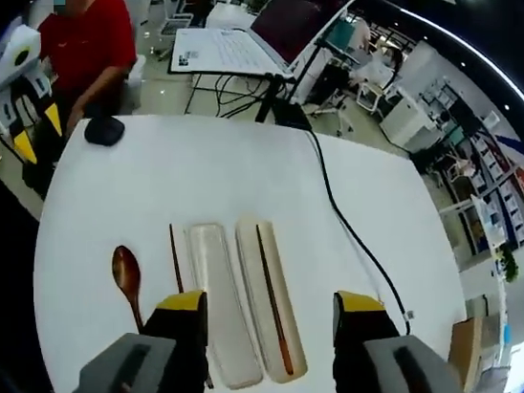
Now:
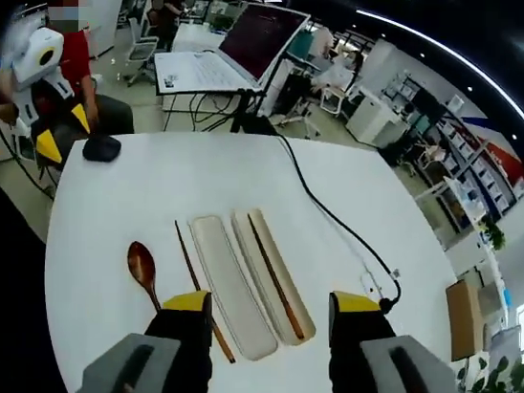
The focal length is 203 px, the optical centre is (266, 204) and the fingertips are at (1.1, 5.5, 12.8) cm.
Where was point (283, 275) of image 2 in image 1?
[283, 303]
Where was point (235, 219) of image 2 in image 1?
[240, 231]
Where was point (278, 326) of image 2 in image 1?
[267, 359]
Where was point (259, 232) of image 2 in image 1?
[266, 249]
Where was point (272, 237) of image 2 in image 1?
[278, 257]
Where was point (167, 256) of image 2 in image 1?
[156, 266]
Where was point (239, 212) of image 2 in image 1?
[246, 223]
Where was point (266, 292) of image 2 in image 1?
[260, 319]
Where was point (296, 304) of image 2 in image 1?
[292, 337]
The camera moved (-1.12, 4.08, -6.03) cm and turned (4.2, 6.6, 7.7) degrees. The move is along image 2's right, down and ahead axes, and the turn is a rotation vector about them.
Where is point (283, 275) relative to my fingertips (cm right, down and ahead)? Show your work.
In image 1: (283, 303)
Lens distortion: too large to triangulate
Depth by eye ~ 30.1 cm
Right of the camera ~ 2.7 cm
Down from the camera ~ 11.2 cm
From the fingertips = (right, down, depth) - fingertips = (2.7, 11.2, 30.1) - (1.1, 5.5, 12.8) = (1.6, 5.7, 17.3) cm
If I closed now, would that point be between the fingertips? no
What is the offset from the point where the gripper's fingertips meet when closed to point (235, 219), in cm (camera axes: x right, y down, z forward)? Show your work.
In image 1: (240, 231)
Lens distortion: small
Corrected for the turn = (240, 231) rotated by (-4.2, -6.6, -7.7) degrees = (220, 252)
Parallax in y = 252 - 219 = 33 px
Pixels from centre = 252 - 204 = 48 px
Depth = (focal length * move down - pixels from centre * move ahead) / parallax = (203 * 4.08 - 48 * (-6.03)) / 33 = (828.24 - (-289.44)) / 33 = 1117.68 / 33 = 33.9 cm
Right of the camera = (x - centre x) * depth / focal length = (235 - 266) * 33.9 / 203 = -5.2 cm
Down from the camera = (y - centre y) * depth / focal length = (219 - 204) * 33.9 / 203 = 2.5 cm
From the fingertips = (right, down, depth) - fingertips = (-5.2, 2.5, 33.9) - (1.1, 5.5, 12.8) = (-6.3, -3.0, 21.1) cm
If I closed now, would that point be between the fingertips? no
